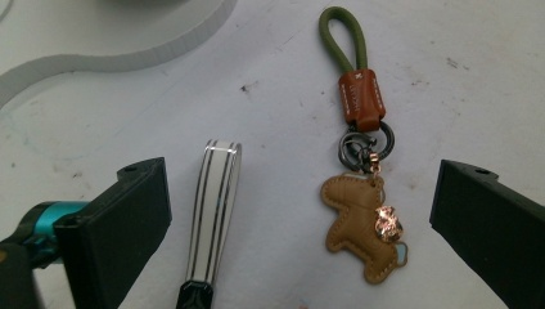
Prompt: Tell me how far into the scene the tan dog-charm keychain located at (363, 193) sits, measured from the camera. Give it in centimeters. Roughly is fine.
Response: 15 centimeters

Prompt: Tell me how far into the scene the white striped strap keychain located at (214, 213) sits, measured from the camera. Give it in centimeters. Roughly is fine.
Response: 14 centimeters

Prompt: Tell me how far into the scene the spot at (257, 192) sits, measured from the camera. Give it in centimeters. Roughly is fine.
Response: 16 centimeters

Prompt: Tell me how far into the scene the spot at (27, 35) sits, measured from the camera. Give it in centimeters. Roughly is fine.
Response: 19 centimeters

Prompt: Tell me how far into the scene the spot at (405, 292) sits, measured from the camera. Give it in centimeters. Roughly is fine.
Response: 14 centimeters

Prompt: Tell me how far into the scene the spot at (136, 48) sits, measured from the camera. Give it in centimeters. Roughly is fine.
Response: 18 centimeters

